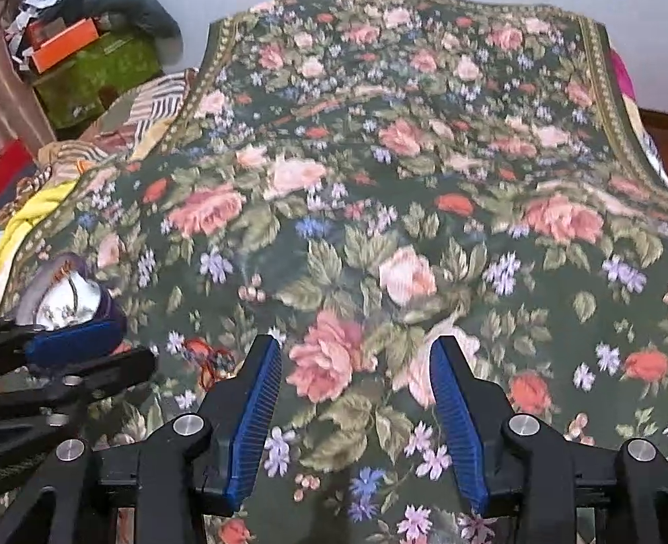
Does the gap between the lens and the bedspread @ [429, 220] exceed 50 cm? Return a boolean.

False

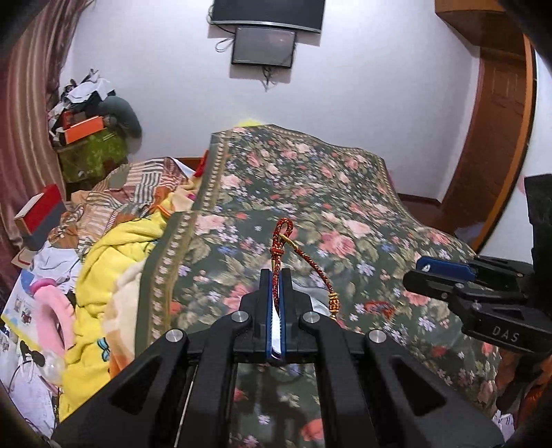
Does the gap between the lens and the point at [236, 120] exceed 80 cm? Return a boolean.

True

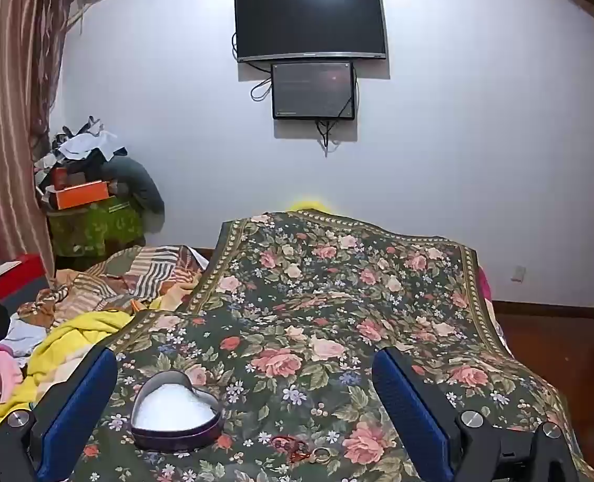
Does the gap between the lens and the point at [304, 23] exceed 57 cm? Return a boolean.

True

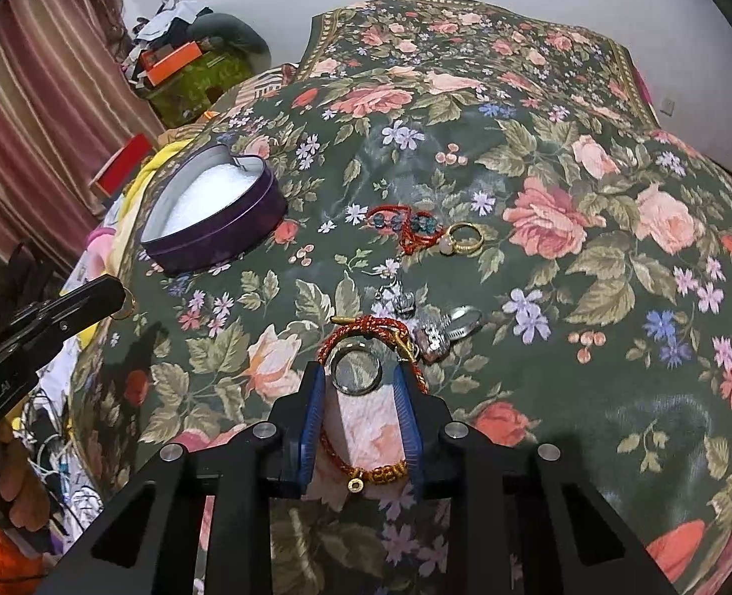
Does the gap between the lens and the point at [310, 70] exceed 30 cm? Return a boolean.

True

